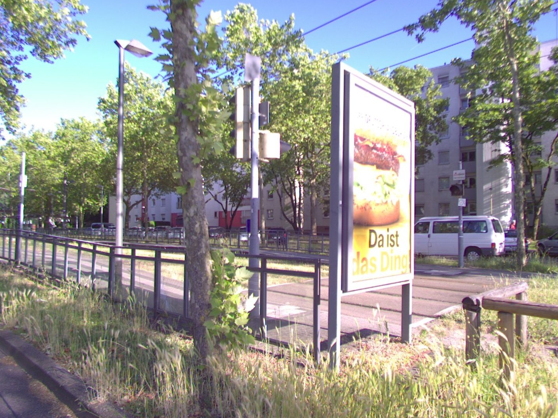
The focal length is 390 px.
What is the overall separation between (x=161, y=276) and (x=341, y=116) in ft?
26.6

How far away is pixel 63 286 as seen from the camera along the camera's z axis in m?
7.84

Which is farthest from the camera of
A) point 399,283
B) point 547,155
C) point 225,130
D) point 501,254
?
point 547,155

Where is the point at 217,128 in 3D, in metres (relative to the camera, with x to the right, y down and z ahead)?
(-0.54, -0.69, 3.41)

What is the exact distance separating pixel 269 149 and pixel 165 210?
68608mm

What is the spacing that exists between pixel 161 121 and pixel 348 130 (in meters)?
1.65

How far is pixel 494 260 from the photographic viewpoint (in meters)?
15.2

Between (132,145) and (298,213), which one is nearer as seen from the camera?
(132,145)

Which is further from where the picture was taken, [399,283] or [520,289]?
[399,283]

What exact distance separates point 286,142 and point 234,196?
135 feet

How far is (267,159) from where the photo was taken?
19.3ft

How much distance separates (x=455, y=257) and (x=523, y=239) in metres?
3.24

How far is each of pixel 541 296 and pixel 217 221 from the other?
57.6 m

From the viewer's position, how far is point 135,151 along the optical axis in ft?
107

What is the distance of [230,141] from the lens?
3706 centimetres

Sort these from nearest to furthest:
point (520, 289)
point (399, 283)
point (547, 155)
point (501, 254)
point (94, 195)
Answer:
point (520, 289), point (399, 283), point (501, 254), point (547, 155), point (94, 195)

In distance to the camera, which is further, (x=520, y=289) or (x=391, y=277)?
(x=391, y=277)

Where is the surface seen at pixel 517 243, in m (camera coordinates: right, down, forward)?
(9.12, 1.31, 14.76)

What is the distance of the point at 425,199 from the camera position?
43.1 metres

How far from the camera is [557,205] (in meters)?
36.0

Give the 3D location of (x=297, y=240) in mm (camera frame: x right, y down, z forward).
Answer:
(837, 1393, 17692)

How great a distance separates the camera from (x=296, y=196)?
1923 inches

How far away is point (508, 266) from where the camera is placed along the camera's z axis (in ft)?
40.7
